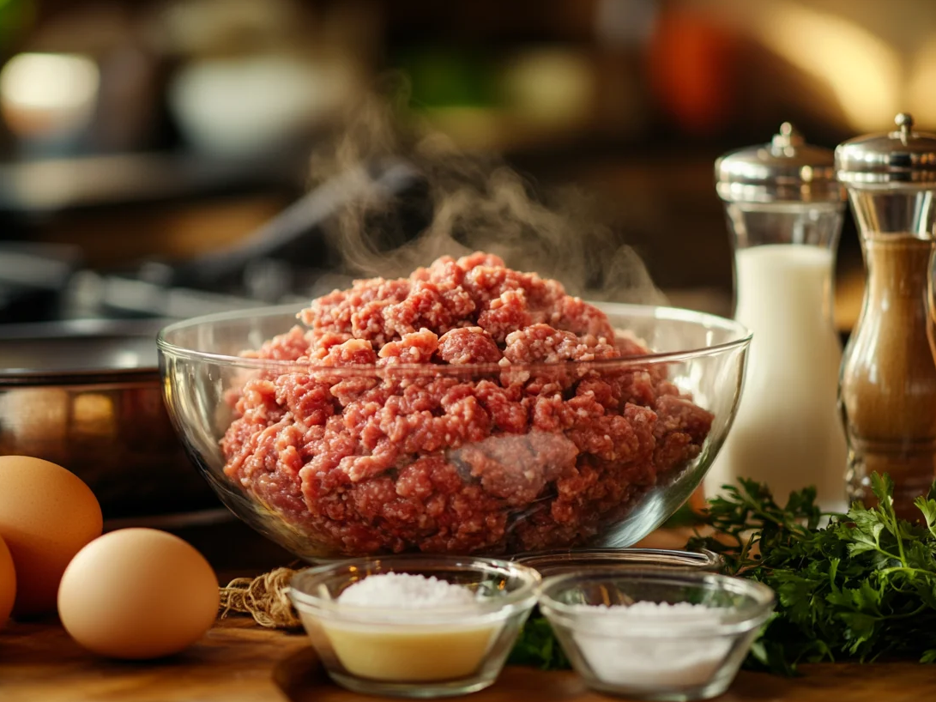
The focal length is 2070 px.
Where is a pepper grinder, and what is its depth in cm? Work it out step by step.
Location: (900, 311)
Edge pixels: (900, 515), (903, 113)
Span in pixels = √((903 − 900)² + (515 − 113)²) = 402 px
Actual span ≈ 15.3 cm
Distance = focal length × actual span ÷ span in pixels = 2070 × 15.3 ÷ 402 = 78.8 cm
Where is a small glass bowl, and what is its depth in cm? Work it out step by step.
Location: (416, 632)
Edge pixels: (305, 629), (524, 620)
Span in pixels = √((524 − 305)² + (629 − 620)²) = 219 px
Actual span ≈ 6.8 cm
Distance = focal length × actual span ÷ span in pixels = 2070 × 6.8 ÷ 219 = 64.3 cm
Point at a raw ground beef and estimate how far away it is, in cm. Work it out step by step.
Location: (456, 415)
Edge pixels: (232, 422), (709, 412)
Span in pixels = √((709 − 232)² + (422 − 412)²) = 477 px
Actual span ≈ 16.4 cm
Distance = focal length × actual span ÷ span in pixels = 2070 × 16.4 ÷ 477 = 71.2 cm
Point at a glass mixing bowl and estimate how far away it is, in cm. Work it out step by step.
Location: (453, 438)
Edge pixels: (181, 438), (725, 432)
Span in pixels = √((725 − 181)² + (438 − 432)²) = 544 px
Actual span ≈ 18.7 cm
Distance = focal length × actual span ÷ span in pixels = 2070 × 18.7 ÷ 544 = 71.2 cm
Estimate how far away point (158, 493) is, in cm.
79.8
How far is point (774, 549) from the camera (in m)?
0.730
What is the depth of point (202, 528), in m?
0.823
